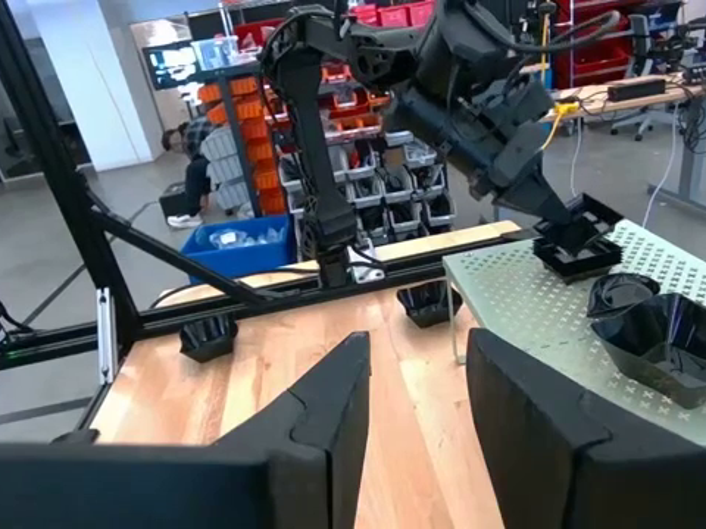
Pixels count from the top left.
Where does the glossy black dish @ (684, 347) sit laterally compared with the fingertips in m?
right 0.226 meters
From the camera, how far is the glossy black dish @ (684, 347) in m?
approximately 0.351 meters
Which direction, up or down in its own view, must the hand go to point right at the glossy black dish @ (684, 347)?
down
